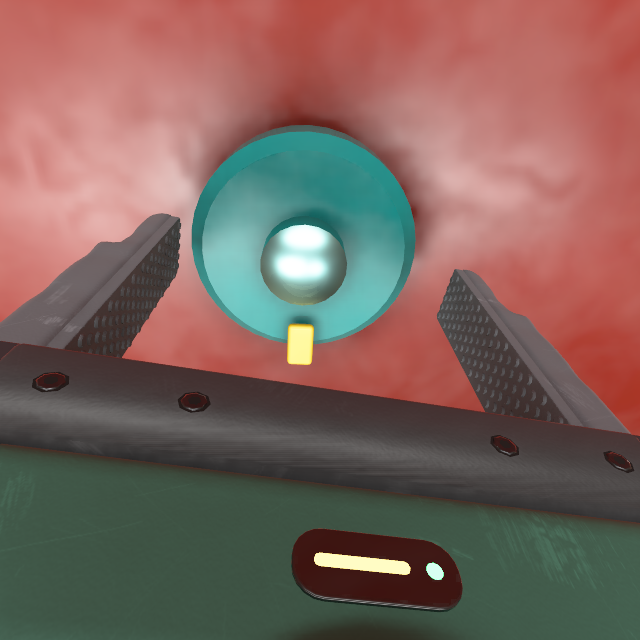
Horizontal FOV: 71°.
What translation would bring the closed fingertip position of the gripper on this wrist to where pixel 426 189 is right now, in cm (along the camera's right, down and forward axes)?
(5.1, -4.1, 2.6)

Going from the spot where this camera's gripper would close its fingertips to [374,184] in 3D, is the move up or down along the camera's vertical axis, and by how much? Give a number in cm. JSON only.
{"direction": "up", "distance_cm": 3.4}

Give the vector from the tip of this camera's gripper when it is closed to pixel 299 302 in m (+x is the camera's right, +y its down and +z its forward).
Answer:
(-0.007, 0.013, 0.008)

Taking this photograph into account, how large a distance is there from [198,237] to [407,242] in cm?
9.1

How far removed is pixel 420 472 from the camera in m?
0.065

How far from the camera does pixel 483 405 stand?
142mm

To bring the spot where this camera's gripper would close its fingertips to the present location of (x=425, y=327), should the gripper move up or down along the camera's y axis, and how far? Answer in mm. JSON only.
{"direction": "down", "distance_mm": 24}

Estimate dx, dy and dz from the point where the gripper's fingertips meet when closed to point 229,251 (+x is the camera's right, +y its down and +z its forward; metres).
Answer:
(-0.038, -0.009, 0.010)

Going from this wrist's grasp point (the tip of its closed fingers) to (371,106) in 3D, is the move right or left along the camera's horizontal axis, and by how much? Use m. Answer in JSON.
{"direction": "right", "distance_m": 0.024}

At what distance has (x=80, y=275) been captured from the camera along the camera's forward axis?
0.381 ft

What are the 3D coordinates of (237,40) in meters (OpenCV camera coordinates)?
(-0.033, -0.112, 0.180)

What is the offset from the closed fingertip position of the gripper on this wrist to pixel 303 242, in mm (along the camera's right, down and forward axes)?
(-5, -10, -9)

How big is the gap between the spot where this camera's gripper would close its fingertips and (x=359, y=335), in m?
0.075

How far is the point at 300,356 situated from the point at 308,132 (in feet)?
0.322

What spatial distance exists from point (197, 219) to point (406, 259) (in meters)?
0.092

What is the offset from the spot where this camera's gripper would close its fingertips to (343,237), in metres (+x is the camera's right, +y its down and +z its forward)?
(0.011, -0.015, 0.008)

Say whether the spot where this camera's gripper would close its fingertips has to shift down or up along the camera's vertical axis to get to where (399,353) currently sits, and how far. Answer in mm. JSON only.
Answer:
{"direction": "down", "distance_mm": 39}

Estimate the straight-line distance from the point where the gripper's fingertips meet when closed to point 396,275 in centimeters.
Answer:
4.0

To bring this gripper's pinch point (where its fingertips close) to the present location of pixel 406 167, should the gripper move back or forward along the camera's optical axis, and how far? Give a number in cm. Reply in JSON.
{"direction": "forward", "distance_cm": 2.1}

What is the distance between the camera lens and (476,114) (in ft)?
0.640
